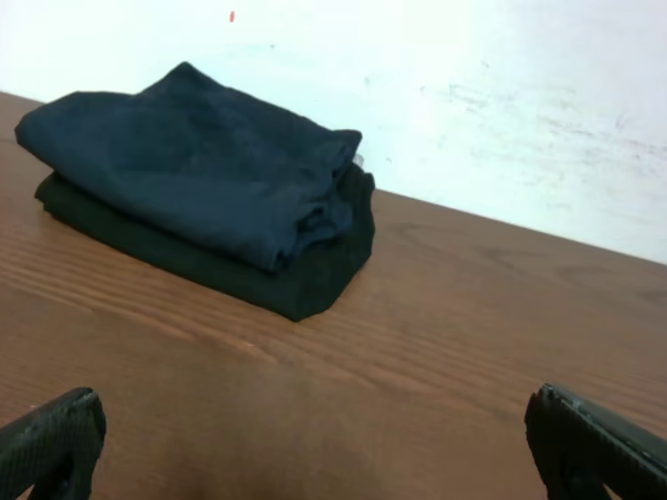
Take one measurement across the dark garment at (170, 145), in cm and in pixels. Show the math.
Physical size ~ 27.4 cm
Edges: (58, 100), (352, 218)
Size in pixels = sqrt((352 - 58)**2 + (218 - 100)**2) = 317 px
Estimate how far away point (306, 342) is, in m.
0.347
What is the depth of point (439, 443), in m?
0.296
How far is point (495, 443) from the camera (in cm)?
30.5
